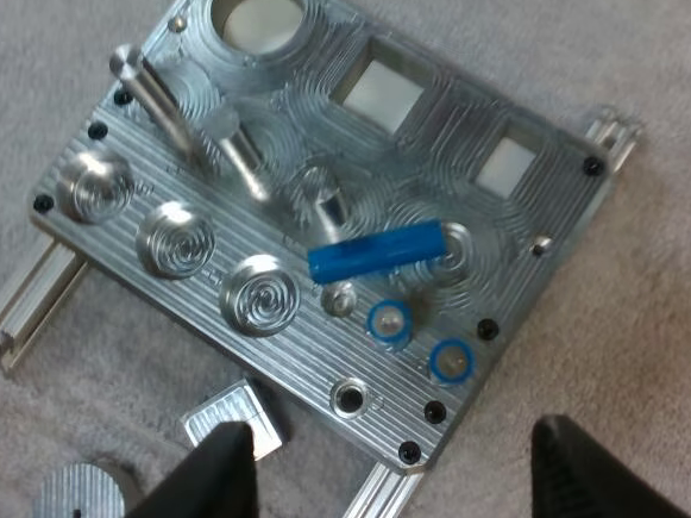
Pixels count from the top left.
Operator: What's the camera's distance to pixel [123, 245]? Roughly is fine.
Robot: about 15 inches
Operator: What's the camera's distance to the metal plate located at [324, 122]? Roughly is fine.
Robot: about 15 inches
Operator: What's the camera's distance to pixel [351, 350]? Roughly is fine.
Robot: about 14 inches
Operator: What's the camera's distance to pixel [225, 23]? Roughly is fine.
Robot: about 16 inches
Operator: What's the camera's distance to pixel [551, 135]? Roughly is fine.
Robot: about 14 inches
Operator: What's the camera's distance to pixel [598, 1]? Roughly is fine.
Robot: about 17 inches
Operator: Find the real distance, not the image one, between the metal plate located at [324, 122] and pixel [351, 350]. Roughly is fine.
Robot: about 5 inches
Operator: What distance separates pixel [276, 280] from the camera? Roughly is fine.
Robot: about 14 inches
